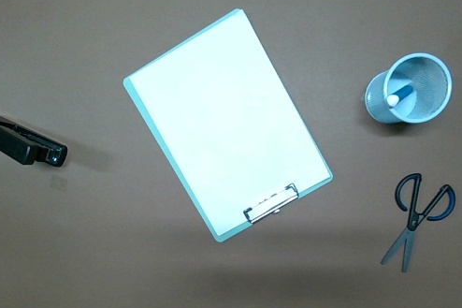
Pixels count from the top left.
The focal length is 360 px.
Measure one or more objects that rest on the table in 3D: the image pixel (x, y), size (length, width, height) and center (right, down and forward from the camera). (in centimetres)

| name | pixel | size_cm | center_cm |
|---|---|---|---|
| mesh pen cup | [416, 88] | [9.7, 8.8, 11.1] | [24.7, -8.8, 52.1] |

